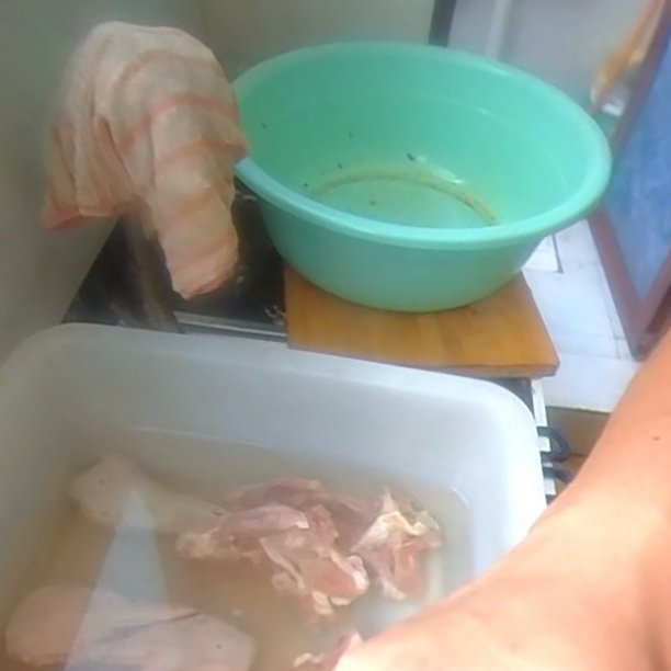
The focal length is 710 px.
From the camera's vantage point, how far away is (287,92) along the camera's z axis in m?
0.977

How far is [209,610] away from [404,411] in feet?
0.671

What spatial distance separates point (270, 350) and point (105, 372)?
13.5cm

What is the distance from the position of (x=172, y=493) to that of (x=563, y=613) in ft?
1.507

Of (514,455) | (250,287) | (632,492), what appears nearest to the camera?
(632,492)

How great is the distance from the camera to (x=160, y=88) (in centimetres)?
45.9

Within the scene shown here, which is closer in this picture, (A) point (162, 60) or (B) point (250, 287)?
(A) point (162, 60)

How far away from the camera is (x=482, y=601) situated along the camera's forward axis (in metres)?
0.168

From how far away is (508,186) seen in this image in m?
1.369

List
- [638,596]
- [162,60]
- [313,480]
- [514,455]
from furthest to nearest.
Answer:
[313,480] > [514,455] > [162,60] > [638,596]

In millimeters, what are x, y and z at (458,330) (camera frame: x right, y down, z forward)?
(140, -6, 802)

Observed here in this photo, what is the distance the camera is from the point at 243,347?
539 millimetres

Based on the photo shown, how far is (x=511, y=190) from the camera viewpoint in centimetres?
137.9

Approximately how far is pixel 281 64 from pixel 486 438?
0.658 metres

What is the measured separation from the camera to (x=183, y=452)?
60.1 centimetres

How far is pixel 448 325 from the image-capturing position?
805 millimetres

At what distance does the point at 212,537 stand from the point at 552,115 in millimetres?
1145

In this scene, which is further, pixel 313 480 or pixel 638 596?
pixel 313 480

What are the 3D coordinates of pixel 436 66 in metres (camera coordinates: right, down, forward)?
(0.164, -0.436, 1.148)

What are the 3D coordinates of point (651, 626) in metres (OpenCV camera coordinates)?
(0.070, 0.065, 0.158)

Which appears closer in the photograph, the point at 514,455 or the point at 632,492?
the point at 632,492

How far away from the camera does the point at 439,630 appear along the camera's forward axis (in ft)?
0.511

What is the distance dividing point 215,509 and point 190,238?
0.228 metres
